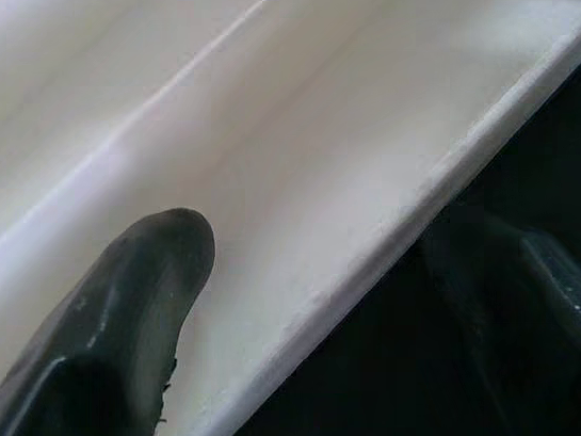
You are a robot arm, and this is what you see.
Question: The spot at (162,221) is less than 5.2 in from camera, true? Reply YES or NO.
Answer: YES

Question: The spot at (280,113) is less than 3 in from camera, true? Reply YES or NO.
Answer: NO

Question: The spot at (114,308) is less than 1.3 in from camera, true? Reply YES or NO.
Answer: NO

